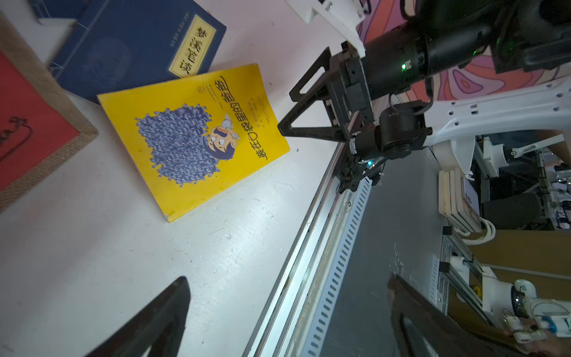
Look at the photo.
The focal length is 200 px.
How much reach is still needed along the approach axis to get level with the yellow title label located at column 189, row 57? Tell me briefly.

25.4 cm.

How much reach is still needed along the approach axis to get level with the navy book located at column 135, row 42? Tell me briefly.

22.5 cm.

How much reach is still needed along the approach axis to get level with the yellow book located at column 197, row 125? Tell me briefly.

19.6 cm.

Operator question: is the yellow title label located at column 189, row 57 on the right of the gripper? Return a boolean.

False

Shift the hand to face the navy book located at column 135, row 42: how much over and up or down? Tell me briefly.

Roughly 18.5 cm to the left and 11.4 cm up.

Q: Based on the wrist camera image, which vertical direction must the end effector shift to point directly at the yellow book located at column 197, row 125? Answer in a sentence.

Head up to aim at the yellow book located at column 197, row 125.

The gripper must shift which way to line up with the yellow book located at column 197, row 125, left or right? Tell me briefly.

The yellow book located at column 197, row 125? left.

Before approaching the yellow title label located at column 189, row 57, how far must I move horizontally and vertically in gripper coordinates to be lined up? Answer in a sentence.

In the gripper's own frame, pointing the fingers straight at the yellow title label located at column 189, row 57 calls for a shift of 13.5 cm to the left and 10.0 cm up.

